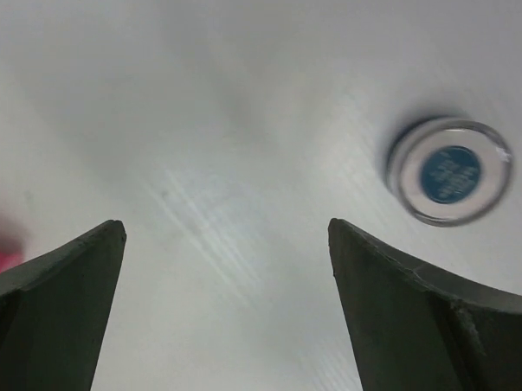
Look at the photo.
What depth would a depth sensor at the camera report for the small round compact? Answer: 21.3 centimeters
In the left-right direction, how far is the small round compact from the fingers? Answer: right 12.9 centimeters
